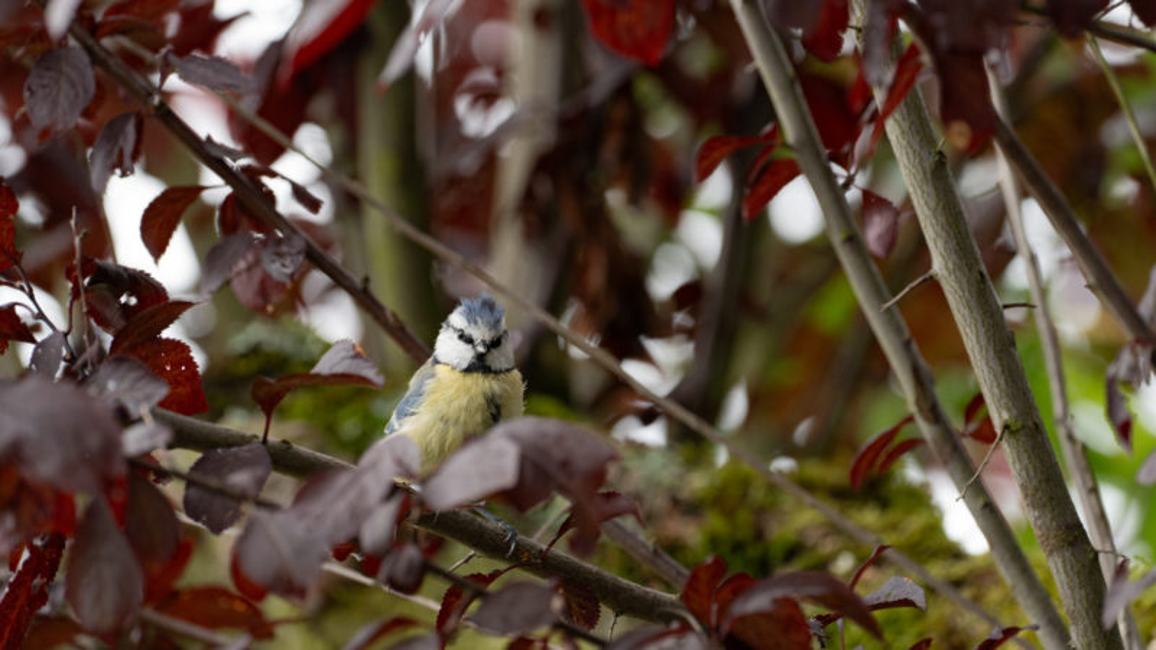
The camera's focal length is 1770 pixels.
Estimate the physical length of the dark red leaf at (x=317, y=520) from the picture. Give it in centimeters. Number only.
5.9
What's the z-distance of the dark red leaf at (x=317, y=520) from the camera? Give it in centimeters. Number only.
46.3
